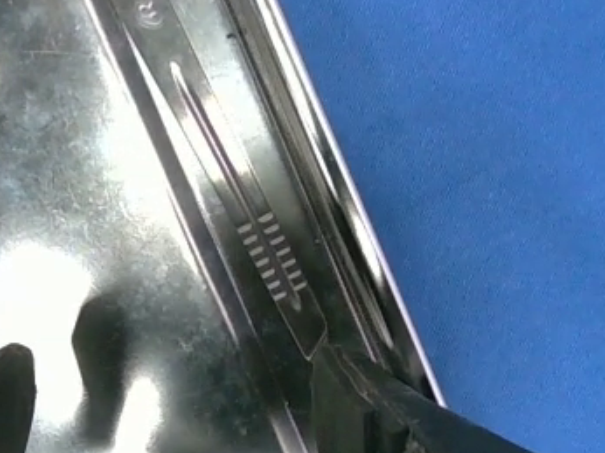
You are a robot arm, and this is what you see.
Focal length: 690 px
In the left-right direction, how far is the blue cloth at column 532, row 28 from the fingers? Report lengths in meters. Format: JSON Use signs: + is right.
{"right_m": 0.080}
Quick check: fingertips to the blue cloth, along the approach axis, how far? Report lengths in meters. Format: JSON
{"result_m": 0.054}
